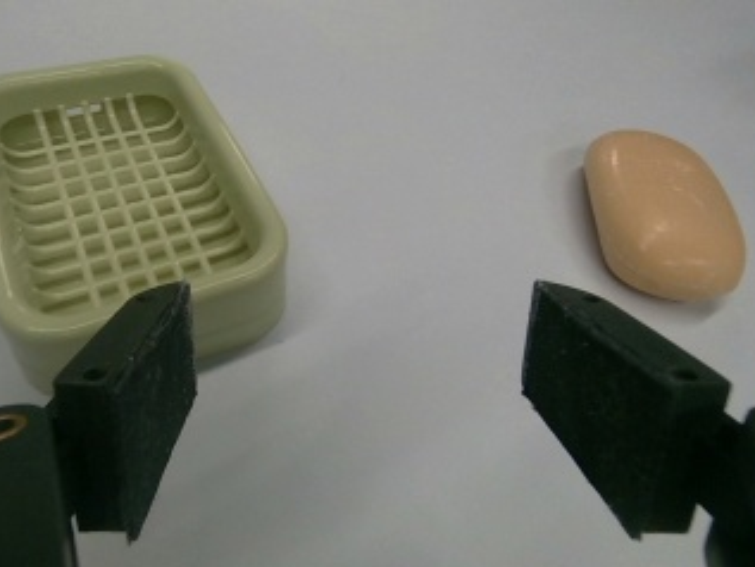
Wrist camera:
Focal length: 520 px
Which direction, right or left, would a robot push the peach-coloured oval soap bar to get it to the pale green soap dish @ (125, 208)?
left
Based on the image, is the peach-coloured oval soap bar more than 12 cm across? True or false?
false
